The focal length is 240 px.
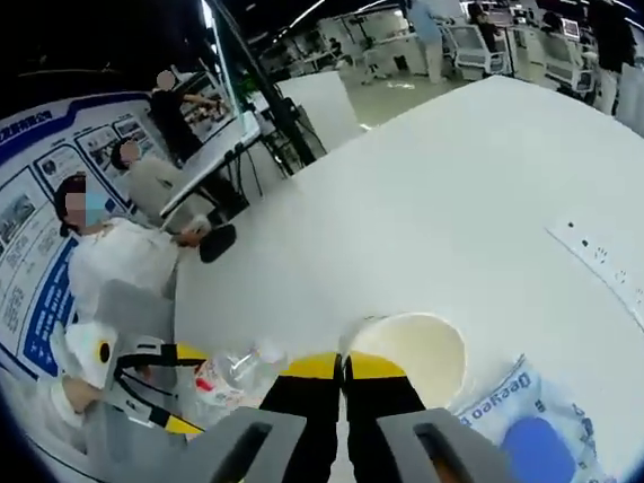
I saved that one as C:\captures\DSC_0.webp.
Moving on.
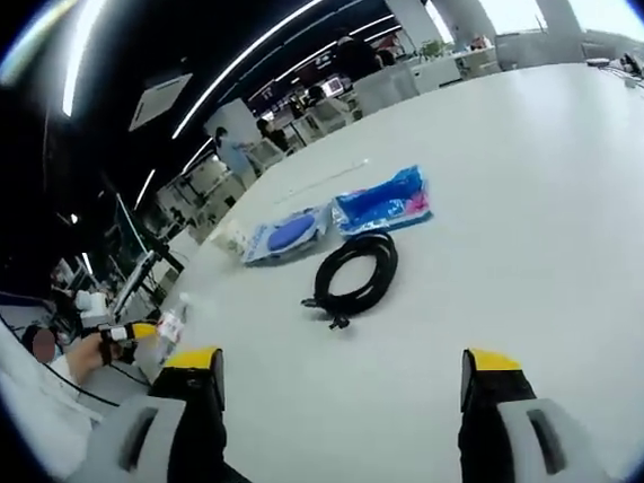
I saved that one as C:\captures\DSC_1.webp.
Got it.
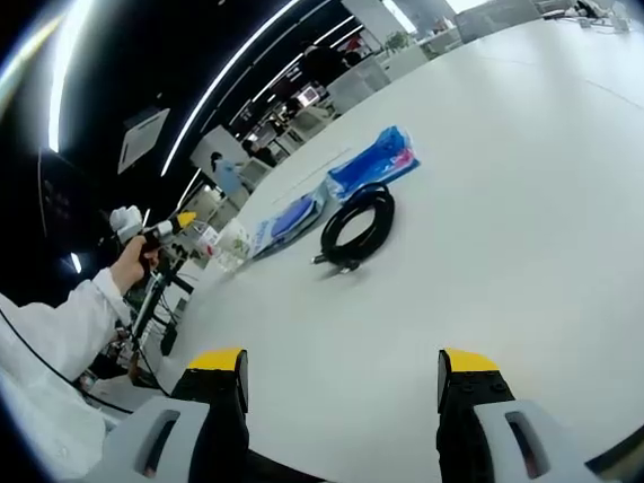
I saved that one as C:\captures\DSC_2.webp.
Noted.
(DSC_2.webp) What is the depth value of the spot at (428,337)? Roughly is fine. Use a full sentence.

The distance from the camera to the spot at (428,337) is 5 inches.

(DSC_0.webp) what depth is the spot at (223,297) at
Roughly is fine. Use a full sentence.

The camera depth at the spot at (223,297) is 14 inches.

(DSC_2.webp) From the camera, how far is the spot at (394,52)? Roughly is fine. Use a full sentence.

The photo places the spot at (394,52) at a depth of 99 inches.

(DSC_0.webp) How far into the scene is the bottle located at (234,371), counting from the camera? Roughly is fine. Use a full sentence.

The distance from the camera to the bottle located at (234,371) is 8 inches.

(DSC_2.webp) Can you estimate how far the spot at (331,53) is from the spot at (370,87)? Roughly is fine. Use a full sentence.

As the crow flies, the spot at (370,87) to the spot at (331,53) is 48 inches.

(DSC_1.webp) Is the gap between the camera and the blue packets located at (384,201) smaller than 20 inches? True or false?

true

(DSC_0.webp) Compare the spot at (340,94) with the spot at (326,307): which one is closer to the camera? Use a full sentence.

In the comparison between the spot at (340,94) and the spot at (326,307), the closer to the camera is the spot at (326,307).

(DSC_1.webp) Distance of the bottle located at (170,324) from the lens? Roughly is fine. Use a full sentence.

The distance between the lens and the bottle located at (170,324) is 16 inches.

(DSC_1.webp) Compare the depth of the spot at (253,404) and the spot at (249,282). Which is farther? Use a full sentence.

Between the spot at (253,404) and the spot at (249,282), the object deeper in the scene is the spot at (249,282).

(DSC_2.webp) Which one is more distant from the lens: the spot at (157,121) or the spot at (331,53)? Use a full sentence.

Checking the spot at (157,121) against the spot at (331,53), the farther from the camera turns out to be the spot at (157,121).

